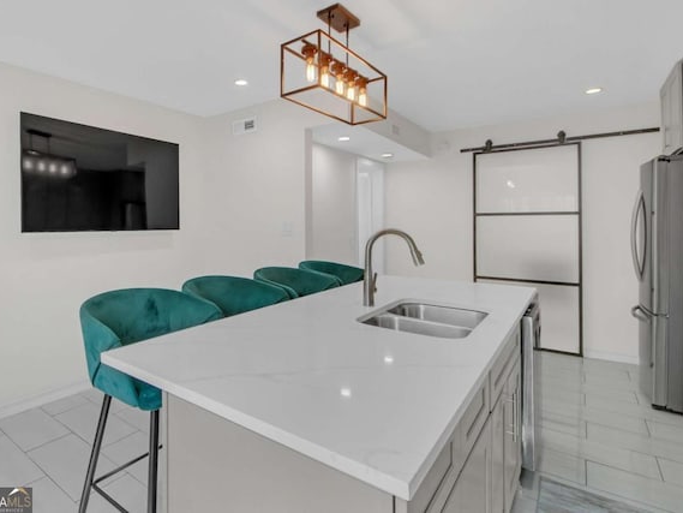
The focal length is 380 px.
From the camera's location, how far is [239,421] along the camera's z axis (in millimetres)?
795

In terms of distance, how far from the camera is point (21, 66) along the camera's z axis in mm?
2679

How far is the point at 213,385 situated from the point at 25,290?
2.70m

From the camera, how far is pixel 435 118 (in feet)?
13.1

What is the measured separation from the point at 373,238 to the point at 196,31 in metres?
1.66

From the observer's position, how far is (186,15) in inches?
80.8

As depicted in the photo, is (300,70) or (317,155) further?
(317,155)

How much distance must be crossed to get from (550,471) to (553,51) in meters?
2.51

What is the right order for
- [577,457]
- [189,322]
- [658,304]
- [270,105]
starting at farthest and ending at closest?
[270,105] > [658,304] > [577,457] > [189,322]

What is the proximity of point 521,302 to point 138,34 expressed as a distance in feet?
8.54

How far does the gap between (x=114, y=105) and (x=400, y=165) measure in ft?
10.4

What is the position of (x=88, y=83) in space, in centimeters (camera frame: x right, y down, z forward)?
(-199, -135, 299)

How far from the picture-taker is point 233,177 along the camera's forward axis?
374 cm

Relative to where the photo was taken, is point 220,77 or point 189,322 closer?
point 189,322

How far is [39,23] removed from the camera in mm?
2146

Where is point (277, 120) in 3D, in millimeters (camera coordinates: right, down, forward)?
(-567, -1209, 3412)

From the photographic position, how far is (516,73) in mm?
2836

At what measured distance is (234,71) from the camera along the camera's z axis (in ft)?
9.12

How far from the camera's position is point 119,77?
2889 millimetres

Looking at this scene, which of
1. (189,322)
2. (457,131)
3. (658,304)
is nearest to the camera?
(189,322)

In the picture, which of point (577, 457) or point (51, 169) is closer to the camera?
point (577, 457)

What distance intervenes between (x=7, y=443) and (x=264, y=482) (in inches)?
96.1

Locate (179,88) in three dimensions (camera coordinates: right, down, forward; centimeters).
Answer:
(-132, -137, 311)
